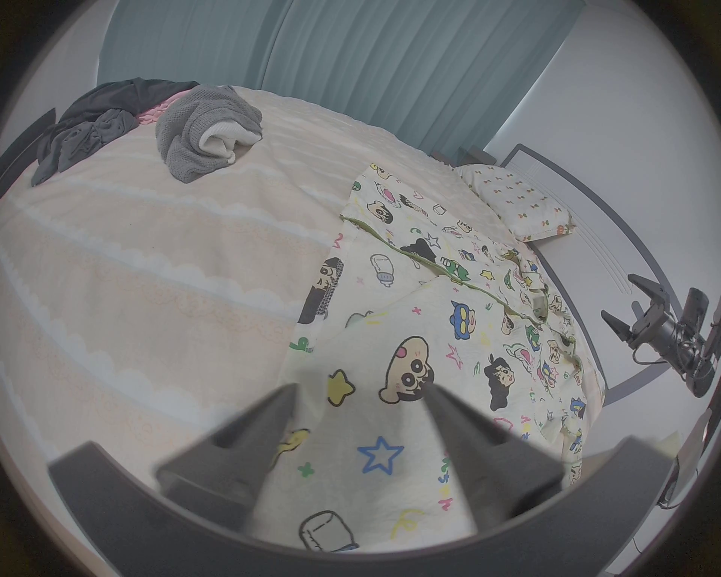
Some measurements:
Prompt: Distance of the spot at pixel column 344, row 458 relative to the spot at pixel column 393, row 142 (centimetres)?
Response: around 105.6 centimeters

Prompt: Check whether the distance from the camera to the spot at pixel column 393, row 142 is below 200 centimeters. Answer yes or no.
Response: yes

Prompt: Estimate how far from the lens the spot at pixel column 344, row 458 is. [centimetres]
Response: around 8.3 centimeters

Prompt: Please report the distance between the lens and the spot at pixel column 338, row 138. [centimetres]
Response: around 41.1 centimeters

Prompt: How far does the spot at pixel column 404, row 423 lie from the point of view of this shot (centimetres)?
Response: around 10.7 centimeters

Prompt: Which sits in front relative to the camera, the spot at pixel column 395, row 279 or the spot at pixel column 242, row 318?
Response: the spot at pixel column 242, row 318

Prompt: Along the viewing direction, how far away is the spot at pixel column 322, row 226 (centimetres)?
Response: around 18.1 centimeters

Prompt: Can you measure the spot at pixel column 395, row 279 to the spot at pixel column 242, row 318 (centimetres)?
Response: around 13.2 centimeters

